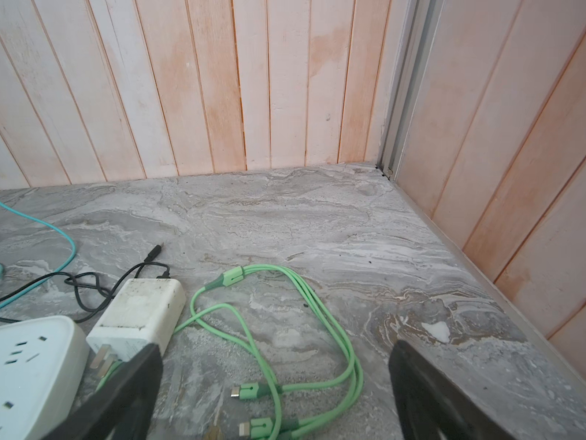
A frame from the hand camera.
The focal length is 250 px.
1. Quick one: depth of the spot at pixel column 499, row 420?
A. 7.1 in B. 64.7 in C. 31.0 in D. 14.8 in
A. 7.1 in
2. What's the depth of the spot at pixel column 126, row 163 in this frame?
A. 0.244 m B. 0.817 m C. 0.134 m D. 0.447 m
D. 0.447 m
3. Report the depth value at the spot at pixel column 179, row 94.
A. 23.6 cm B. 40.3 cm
B. 40.3 cm
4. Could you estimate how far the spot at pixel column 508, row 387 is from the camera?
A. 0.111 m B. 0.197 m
B. 0.197 m
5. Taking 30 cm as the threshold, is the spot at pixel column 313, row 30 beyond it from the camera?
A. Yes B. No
A. Yes
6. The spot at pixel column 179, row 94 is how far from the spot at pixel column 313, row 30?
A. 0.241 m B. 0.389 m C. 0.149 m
A. 0.241 m
